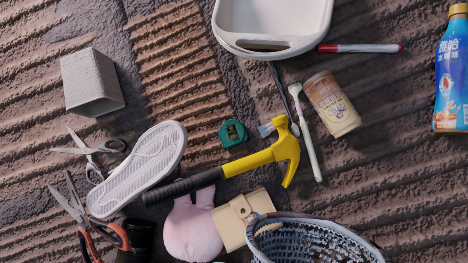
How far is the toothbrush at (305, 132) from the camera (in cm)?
62.9
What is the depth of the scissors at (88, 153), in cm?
70.7
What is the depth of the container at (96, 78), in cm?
68.8
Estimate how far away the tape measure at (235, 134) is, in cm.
65.3
